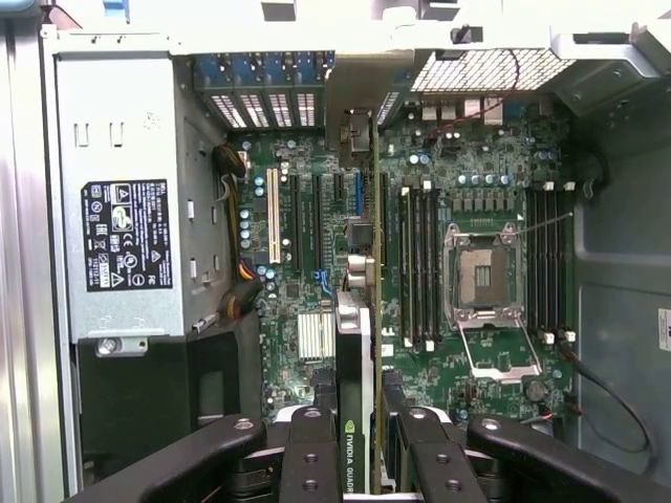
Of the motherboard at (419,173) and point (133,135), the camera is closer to point (133,135).
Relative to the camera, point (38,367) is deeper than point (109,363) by 167 mm.
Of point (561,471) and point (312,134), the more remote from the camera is point (312,134).
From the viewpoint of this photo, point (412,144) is 392 mm away.
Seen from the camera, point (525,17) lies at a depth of 242 mm.
